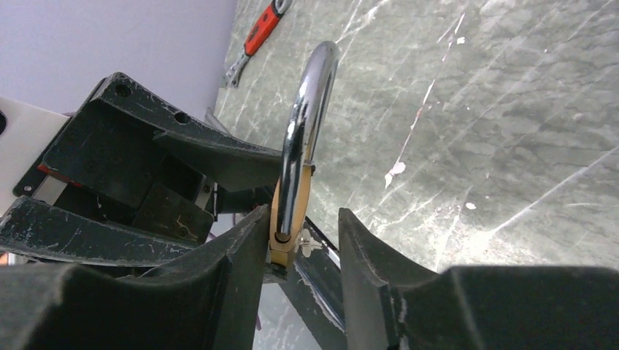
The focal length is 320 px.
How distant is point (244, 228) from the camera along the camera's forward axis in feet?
0.36

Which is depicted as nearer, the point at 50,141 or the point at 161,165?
the point at 50,141

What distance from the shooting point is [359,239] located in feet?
0.33

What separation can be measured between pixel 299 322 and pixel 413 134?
0.985 ft

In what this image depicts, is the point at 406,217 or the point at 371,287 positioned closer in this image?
the point at 371,287

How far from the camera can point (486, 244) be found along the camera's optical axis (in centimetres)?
25.1

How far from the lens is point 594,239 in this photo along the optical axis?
200 millimetres

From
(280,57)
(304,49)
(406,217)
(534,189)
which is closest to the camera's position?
(534,189)

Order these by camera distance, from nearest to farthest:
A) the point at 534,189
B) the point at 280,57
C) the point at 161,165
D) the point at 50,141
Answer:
1. the point at 50,141
2. the point at 161,165
3. the point at 534,189
4. the point at 280,57

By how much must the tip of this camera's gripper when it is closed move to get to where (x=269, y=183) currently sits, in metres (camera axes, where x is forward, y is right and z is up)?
(0.050, -0.023, 0.012)

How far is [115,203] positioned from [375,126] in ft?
0.83

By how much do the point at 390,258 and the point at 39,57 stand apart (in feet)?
2.27

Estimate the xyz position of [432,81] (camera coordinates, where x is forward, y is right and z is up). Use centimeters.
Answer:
(29.2, 10.9, 8.5)

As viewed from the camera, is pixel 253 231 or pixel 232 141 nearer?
pixel 253 231

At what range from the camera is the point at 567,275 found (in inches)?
1.28

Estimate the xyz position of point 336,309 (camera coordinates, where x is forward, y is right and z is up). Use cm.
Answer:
(37.9, 2.6, -16.3)

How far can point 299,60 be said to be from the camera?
45.8 cm

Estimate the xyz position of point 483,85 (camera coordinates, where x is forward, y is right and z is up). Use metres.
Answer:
(0.256, 0.137, 0.071)

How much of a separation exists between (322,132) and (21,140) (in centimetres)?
30.4

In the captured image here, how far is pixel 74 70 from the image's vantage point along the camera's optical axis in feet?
1.85

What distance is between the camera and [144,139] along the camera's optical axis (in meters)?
0.18

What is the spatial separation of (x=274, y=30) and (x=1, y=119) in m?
0.43

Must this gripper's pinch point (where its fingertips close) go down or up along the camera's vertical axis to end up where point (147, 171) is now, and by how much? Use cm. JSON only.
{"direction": "up", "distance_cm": 2.0}

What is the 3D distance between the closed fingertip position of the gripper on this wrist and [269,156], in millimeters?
44

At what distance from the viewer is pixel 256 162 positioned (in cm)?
18.1

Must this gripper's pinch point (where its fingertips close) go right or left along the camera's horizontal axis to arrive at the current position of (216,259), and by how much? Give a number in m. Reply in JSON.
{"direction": "left", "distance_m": 0.020}

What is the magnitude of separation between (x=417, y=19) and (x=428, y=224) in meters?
0.20
